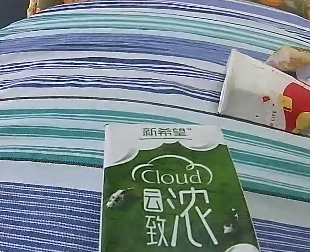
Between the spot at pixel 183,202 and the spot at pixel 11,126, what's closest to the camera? spot at pixel 183,202
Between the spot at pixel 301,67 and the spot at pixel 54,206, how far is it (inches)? 8.6
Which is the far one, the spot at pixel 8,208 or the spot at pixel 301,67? spot at pixel 301,67
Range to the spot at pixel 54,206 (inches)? 5.1
